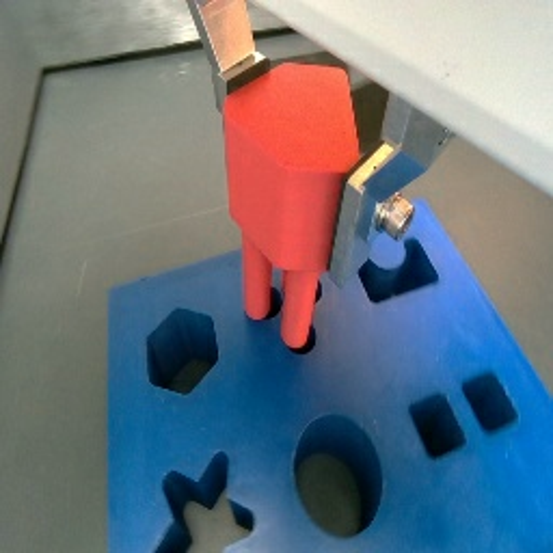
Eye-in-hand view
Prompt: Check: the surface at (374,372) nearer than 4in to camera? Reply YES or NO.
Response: NO

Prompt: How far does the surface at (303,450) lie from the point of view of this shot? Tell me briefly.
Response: 7.5in or so.

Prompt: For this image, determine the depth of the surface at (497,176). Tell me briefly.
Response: Roughly 13.6in.

